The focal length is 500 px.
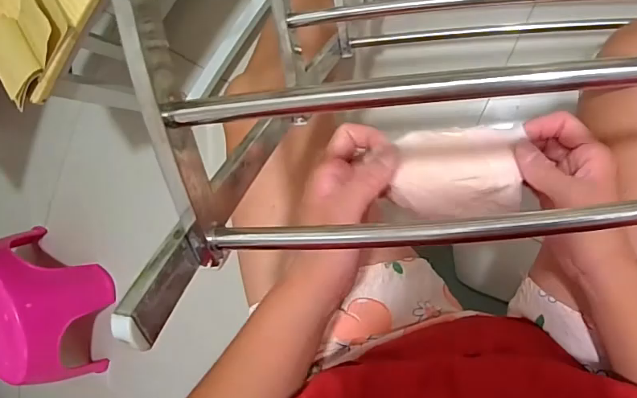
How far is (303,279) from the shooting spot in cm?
32.0

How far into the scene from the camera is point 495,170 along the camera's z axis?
1.040 ft

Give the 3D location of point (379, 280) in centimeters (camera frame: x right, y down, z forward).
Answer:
(5.6, 7.9, 47.1)

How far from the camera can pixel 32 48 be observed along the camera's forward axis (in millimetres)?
503

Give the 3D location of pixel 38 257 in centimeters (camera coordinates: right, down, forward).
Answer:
(-71.1, 16.8, 109.5)

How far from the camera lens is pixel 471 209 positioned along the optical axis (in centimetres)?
33.4

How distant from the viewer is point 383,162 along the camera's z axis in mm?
320

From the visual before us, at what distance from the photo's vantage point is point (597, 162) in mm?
290

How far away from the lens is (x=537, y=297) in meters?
0.394

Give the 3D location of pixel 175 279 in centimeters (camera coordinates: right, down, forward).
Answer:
(-6.5, 3.7, 21.4)

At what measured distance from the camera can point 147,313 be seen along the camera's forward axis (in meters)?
0.192

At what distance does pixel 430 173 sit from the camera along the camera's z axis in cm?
32.3
